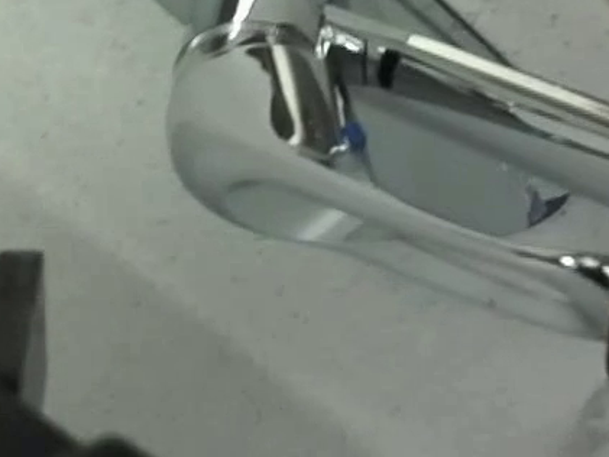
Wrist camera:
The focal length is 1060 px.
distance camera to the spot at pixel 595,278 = 253 mm
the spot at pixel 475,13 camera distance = 340 mm
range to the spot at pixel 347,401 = 476 mm
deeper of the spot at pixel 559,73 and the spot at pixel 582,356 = the spot at pixel 582,356
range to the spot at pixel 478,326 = 438 mm
